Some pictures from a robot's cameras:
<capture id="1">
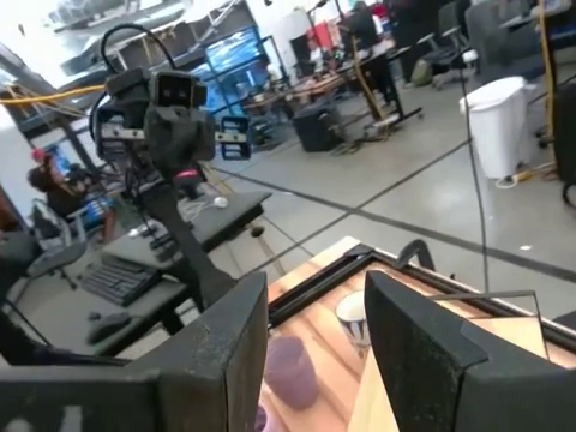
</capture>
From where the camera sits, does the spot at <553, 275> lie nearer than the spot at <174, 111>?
No
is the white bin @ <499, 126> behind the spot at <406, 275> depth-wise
Yes
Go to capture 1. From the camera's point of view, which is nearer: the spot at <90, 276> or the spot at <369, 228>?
spot at <90, 276>
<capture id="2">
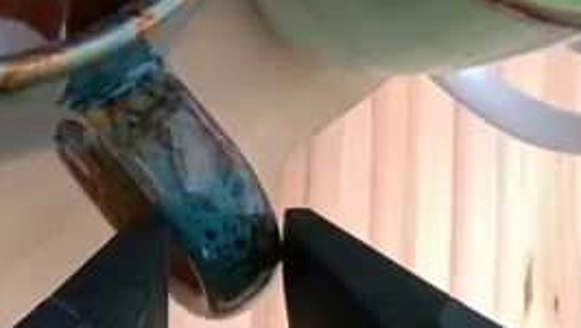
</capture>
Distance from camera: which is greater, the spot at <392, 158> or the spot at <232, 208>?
spot at <392, 158>
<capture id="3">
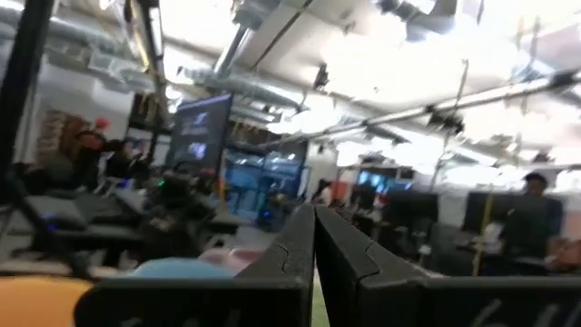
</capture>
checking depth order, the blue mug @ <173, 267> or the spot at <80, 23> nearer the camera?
blue mug @ <173, 267>
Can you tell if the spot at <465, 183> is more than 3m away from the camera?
Yes
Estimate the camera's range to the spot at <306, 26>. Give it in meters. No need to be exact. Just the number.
3.3
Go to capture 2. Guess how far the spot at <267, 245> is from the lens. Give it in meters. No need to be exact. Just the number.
0.1
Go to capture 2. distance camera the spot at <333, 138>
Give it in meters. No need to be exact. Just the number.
0.4
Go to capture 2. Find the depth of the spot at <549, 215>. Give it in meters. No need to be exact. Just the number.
0.5
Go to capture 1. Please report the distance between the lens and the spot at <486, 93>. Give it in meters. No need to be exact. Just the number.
2.8
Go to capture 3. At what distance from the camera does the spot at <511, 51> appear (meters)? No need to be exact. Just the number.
2.6
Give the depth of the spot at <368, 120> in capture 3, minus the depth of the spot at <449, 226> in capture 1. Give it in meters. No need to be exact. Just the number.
2.3
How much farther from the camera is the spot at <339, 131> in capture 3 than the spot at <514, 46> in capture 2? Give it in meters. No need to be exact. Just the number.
5.0
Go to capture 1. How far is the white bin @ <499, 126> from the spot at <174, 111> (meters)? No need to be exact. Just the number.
2.8
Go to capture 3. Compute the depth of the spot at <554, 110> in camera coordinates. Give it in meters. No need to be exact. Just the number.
3.6
